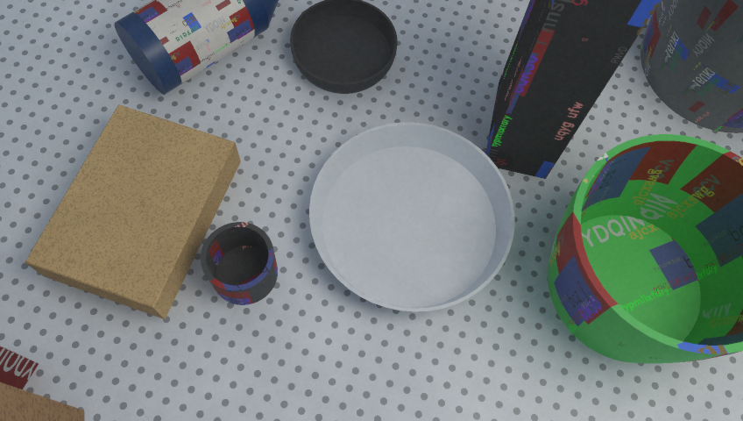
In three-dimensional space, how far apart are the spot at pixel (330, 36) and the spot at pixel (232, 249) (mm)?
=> About 205 mm.
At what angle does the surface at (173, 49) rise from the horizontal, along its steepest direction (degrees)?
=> About 50°.
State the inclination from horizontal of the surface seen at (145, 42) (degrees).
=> About 24°.
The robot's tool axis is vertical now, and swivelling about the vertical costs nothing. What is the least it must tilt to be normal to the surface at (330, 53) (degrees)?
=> About 0°.
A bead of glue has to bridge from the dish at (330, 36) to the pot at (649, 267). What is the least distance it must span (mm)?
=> About 182 mm.
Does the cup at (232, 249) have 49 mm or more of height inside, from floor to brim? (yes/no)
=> No.
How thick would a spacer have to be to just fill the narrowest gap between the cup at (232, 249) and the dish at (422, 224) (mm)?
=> About 28 mm.
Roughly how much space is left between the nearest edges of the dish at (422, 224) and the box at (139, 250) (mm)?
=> About 65 mm.
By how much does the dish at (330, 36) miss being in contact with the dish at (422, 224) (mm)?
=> About 45 mm.
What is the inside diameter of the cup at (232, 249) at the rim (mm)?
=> About 41 mm.
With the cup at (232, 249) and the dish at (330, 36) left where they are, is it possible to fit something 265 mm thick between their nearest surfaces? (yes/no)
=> No.
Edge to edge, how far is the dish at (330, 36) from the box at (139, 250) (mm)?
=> About 86 mm.
